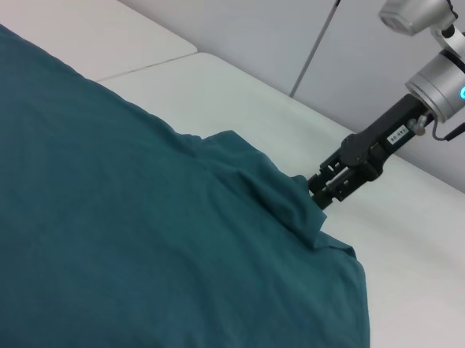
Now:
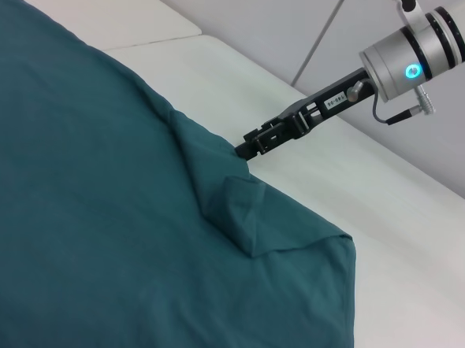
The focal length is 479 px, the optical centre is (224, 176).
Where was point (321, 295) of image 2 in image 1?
[335, 314]
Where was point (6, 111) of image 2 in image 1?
[9, 152]
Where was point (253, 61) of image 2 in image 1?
[250, 74]
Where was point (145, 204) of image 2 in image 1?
[152, 235]
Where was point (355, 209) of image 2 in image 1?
[363, 219]
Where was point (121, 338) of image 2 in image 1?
out of view
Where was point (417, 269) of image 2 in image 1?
[430, 277]
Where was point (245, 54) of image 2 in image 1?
[242, 68]
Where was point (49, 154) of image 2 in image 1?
[54, 193]
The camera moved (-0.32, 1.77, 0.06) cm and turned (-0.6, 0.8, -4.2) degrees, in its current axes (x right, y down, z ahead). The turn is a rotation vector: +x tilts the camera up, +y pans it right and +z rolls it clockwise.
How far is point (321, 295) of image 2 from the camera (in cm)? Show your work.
Match in image 1: (335, 314)
Lens distortion: small
With the camera's turn undone = (335, 314) rotated by (0.6, -0.8, 4.2) degrees = (318, 316)
Disparity in y = 316 - 295 = 21 px
Pixels from centre = 316 - 176 = 140 px
Depth = (focal length * move down - pixels from centre * move ahead) / disparity = (479 * 1.77 - 140 * 0.06) / 21 = (847.83 - 8.4) / 21 = 839.43 / 21 = 40.0 cm
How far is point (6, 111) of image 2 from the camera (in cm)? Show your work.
Match in image 1: (9, 152)
Lens distortion: small
With the camera's turn undone = (9, 152) rotated by (0.6, -0.8, 4.2) degrees = (3, 131)
Disparity in y = 131 - 111 = 20 px
Pixels from centre = 131 - 176 = -45 px
Depth = (focal length * move down - pixels from centre * move ahead) / disparity = (479 * 1.77 - (-45) * 0.06) / 20 = (847.83 - (-2.7)) / 20 = 850.53 / 20 = 42.5 cm
